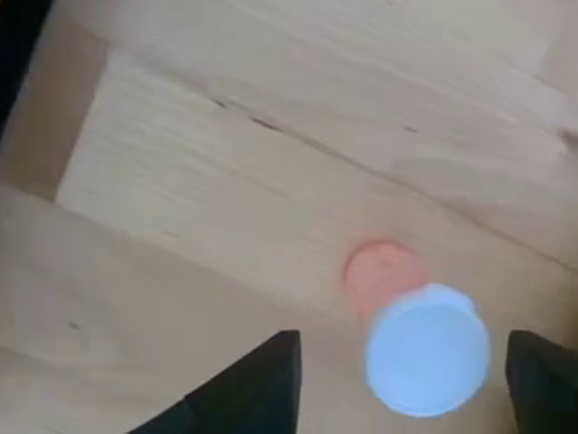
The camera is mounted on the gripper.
Input: would the white cap located at (429, 337) be more than 5 cm across
(yes/no)
Output: no
